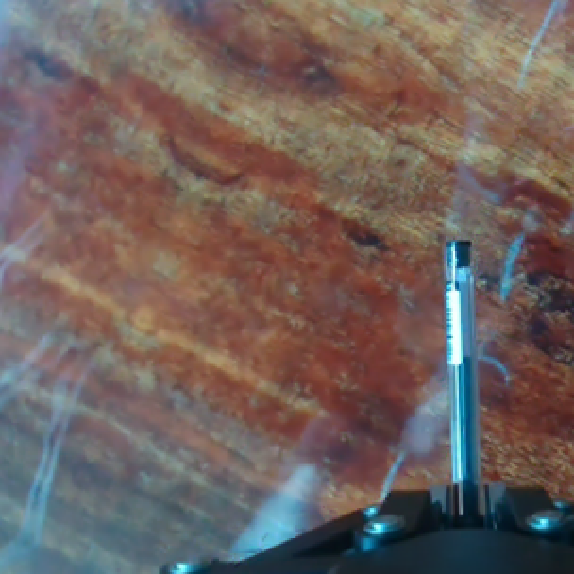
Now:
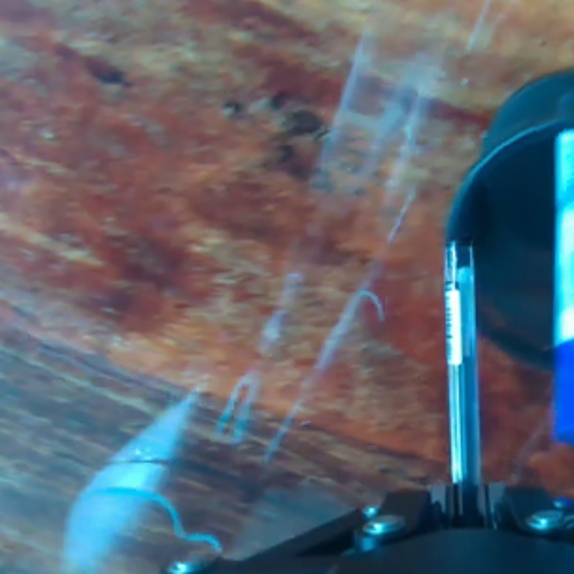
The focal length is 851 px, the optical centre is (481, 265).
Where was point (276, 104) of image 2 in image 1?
[534, 280]
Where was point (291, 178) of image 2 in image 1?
[538, 351]
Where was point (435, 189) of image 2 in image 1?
out of view
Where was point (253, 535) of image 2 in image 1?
out of view
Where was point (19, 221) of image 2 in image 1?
[248, 367]
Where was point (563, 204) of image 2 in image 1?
out of view
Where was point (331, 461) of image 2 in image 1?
out of view
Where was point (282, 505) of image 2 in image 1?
out of view
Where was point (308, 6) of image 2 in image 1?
out of view
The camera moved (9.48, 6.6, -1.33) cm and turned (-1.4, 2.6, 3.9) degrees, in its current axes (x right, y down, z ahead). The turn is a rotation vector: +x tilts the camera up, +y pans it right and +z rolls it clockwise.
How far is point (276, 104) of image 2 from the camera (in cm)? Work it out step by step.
Match in image 1: (534, 280)
Lens distortion: small
Corrected for the turn = (534, 280) rotated by (1.4, -2.6, -3.9) degrees = (496, 257)
Disparity in x = 496 - 276 = 220 px
Pixels from centre = 496 - 481 = 15 px
Depth = (focal length × move right - pixels from centre × move ahead) / disparity = (851 × 9.48 - 15 × (-1.33)) / 220 = (8067.48 - (-19.95)) / 220 = 8087.43 / 220 = 36.8 cm
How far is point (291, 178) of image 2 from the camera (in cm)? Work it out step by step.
Match in image 1: (538, 351)
Lens distortion: small
Corrected for the turn = (538, 351) rotated by (1.4, -2.6, -3.9) degrees = (504, 327)
Disparity in x = 504 - 291 = 213 px
Pixels from centre = 504 - 481 = 23 px
Depth = (focal length × move right - pixels from centre × move ahead) / disparity = (851 × 9.48 - 23 × (-1.33)) / 213 = (8067.48 - (-30.59)) / 213 = 8098.07 / 213 = 38.0 cm
